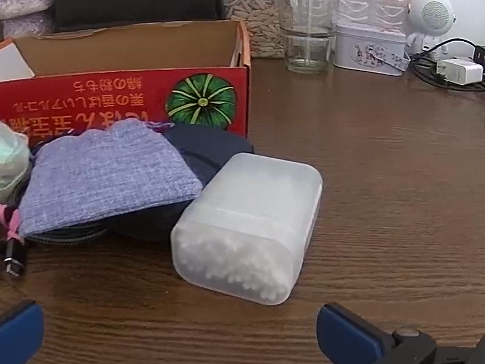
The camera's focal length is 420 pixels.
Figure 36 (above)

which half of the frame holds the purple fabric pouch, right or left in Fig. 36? left
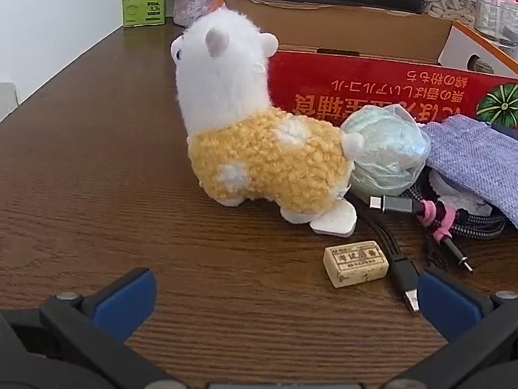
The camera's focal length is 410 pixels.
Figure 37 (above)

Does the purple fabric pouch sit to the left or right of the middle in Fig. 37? right
